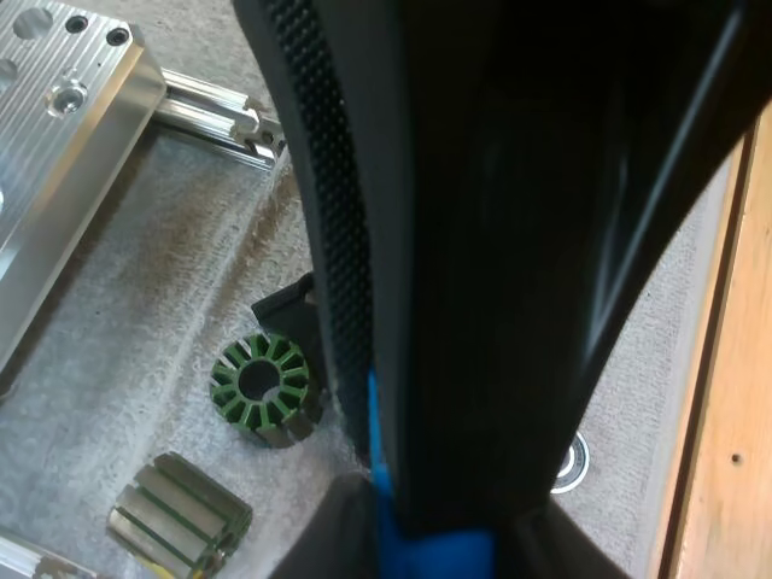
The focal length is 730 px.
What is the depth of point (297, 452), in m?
0.321
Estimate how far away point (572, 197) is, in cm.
6.2
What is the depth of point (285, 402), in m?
0.296
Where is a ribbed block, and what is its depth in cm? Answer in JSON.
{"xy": [182, 513], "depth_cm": 27.8}
